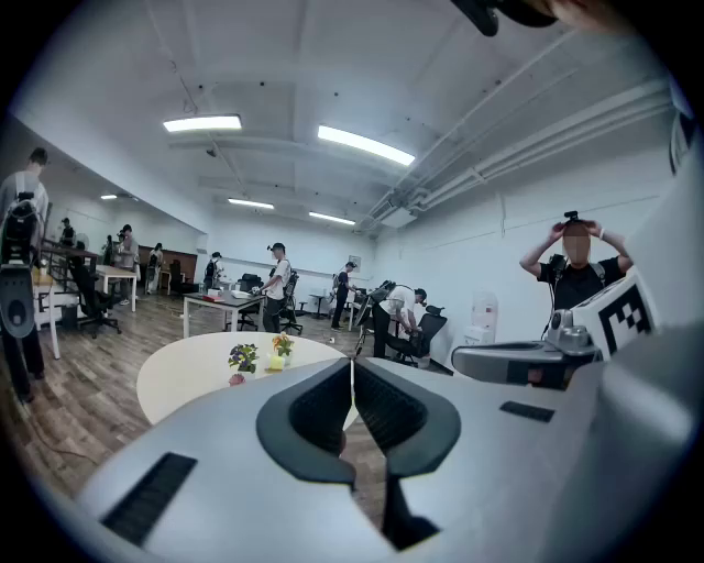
(1) I need to know which is nearer the camera, the pots near (243, 355) or the yellow cup near (274, 362).
a) the pots
b) the yellow cup
Solution: a
(2) how far is it the pots near (243, 355) to the yellow cup near (274, 362)
a) 0.09 m
b) 0.40 m
c) 0.87 m
d) 0.19 m
Solution: d
(3) Using depth, how far is the surface at (229, 312) from the surface at (218, 289)?
a) 0.97 m
b) 0.59 m
c) 1.61 m
d) 2.68 m
Solution: c
(4) Compare the depth of the surface at (431, 295) and the surface at (218, 289). Which is farther?
a) the surface at (218, 289)
b) the surface at (431, 295)
Solution: b
(5) Which is the more faraway one, the surface at (224, 196) or the surface at (460, 238)?
a) the surface at (224, 196)
b) the surface at (460, 238)
Solution: a
